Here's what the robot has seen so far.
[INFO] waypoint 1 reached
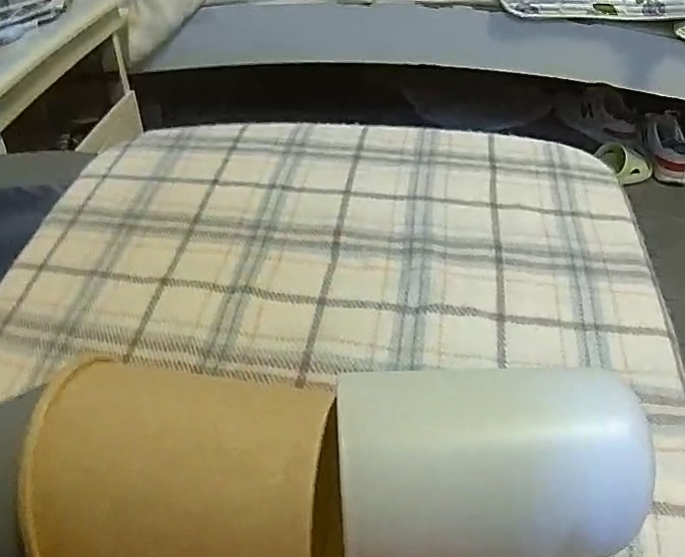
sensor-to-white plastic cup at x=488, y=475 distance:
167 millimeters
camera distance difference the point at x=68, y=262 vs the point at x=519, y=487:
193 millimeters
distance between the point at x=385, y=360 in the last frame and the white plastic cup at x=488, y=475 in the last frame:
124 millimeters
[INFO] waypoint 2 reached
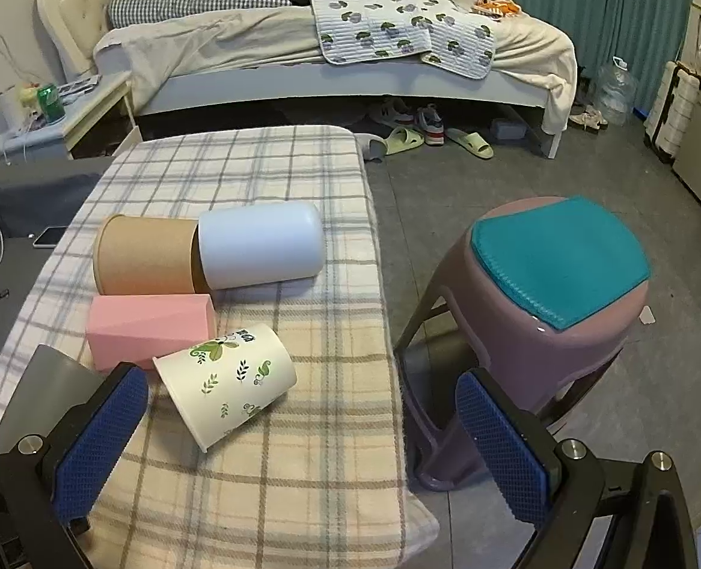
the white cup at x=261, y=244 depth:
291 millimeters
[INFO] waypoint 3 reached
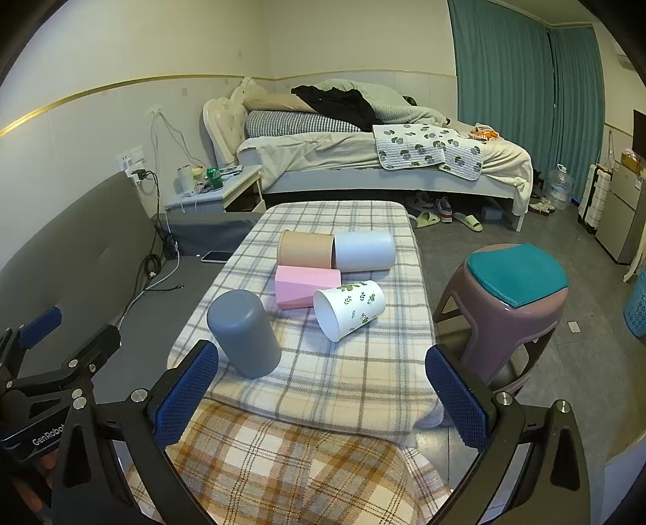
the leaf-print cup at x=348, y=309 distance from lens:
303 millimeters
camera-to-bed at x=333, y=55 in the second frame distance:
1112 millimeters
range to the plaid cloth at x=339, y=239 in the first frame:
357 millimeters
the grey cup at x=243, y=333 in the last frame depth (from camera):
252 millimeters
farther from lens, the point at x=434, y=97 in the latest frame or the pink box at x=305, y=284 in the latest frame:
The point at x=434, y=97 in the latest frame
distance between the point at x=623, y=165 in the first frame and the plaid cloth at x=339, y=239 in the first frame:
1185 millimeters
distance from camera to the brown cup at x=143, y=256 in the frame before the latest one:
260 millimeters
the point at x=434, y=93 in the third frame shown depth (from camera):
2046 millimeters
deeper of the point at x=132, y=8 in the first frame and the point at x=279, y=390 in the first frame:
The point at x=132, y=8 in the first frame
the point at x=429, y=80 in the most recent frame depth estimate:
1959 millimeters
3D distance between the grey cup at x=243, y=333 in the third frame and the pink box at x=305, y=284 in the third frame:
128 millimeters
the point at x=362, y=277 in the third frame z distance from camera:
432 millimeters
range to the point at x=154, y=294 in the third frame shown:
762 millimeters
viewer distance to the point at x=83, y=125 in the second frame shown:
785 millimeters
